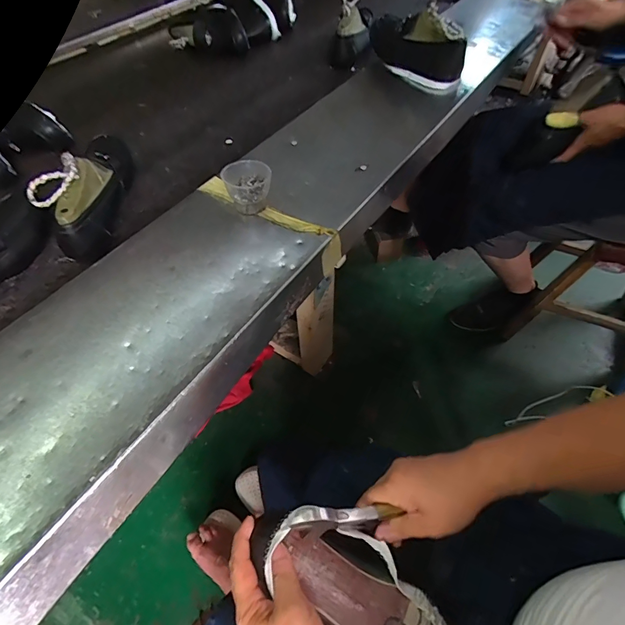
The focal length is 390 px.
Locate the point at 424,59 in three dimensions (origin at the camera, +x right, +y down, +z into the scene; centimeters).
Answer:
(22.4, -50.6, 78.8)

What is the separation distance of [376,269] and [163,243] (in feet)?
3.19

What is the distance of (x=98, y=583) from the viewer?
34.13 inches

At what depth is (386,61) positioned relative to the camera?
2.740 feet

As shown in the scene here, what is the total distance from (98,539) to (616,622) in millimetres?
394

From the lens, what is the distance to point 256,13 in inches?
38.99

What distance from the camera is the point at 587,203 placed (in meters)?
0.82

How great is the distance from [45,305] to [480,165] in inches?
33.66

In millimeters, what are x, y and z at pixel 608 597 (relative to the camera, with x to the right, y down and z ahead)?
(215, 207, 286)

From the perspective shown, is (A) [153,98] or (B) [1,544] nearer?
(B) [1,544]

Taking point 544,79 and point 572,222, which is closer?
point 572,222

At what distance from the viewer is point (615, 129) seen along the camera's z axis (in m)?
0.76

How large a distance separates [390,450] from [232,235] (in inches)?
29.50

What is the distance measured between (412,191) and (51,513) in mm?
907

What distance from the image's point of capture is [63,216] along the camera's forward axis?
49.8 centimetres

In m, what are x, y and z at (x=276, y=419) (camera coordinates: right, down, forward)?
(-0.099, 0.290, 1.071)

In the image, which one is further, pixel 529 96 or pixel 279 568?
pixel 529 96

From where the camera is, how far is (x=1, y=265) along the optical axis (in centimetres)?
51.6

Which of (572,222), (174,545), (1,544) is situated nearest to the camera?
(1,544)

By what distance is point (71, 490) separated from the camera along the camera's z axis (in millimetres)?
333

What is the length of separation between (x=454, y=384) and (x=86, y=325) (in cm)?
99.1

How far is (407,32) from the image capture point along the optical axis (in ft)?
2.48

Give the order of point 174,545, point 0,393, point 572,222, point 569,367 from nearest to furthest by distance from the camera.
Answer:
point 0,393 → point 572,222 → point 174,545 → point 569,367
